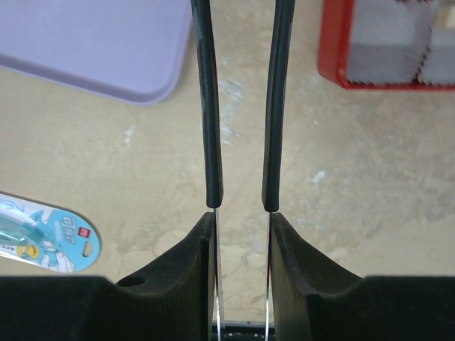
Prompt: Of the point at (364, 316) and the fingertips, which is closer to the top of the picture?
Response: The fingertips.

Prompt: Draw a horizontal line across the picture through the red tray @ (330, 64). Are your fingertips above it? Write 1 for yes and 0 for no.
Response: 0.

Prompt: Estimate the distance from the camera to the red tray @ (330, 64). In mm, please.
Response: Around 246 mm.

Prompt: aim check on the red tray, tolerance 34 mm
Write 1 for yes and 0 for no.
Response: 0

